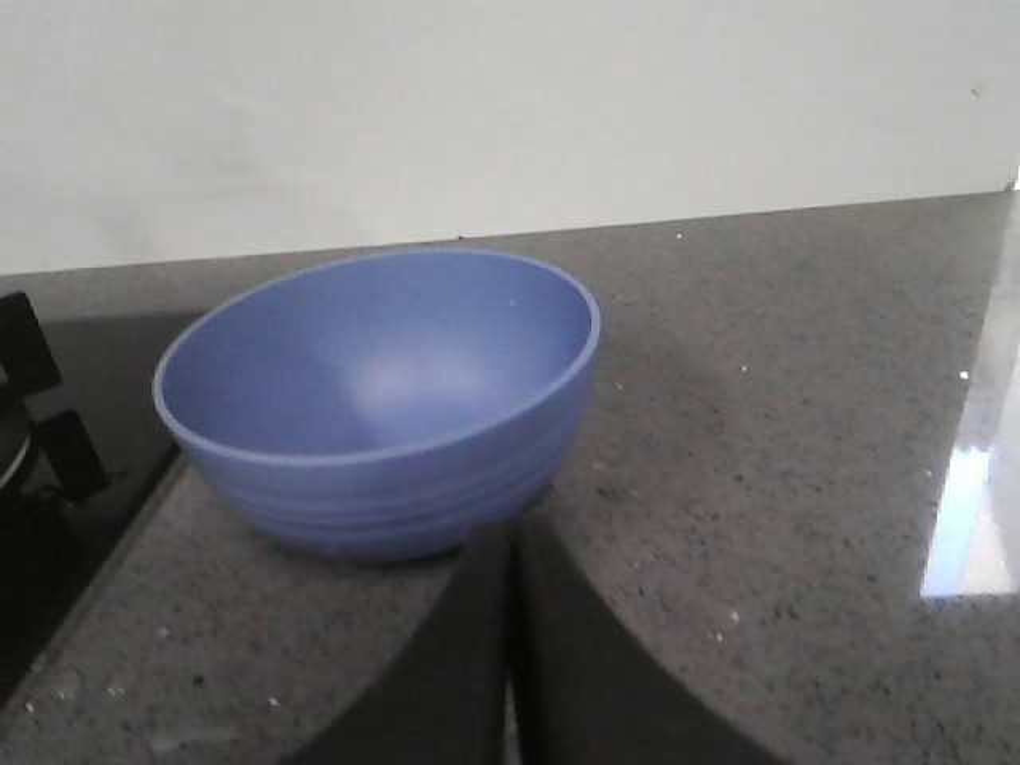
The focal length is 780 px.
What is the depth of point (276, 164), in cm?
53.4
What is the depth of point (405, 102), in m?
0.51
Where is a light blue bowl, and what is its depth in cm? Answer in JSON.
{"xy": [380, 405], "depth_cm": 32.3}
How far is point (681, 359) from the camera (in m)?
0.37
